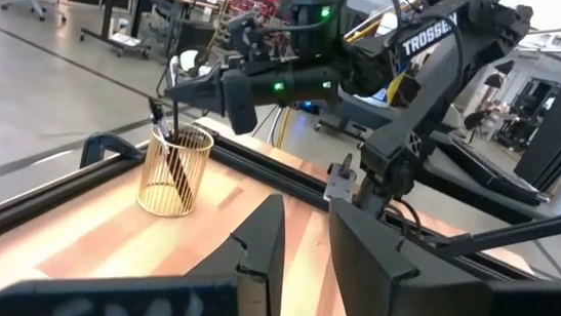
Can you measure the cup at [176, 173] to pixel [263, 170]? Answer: Roughly 0.21 m in a straight line.
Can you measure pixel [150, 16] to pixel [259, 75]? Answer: Roughly 4.15 m in a straight line.
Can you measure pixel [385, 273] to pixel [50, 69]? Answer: Roughly 3.34 m in a straight line.
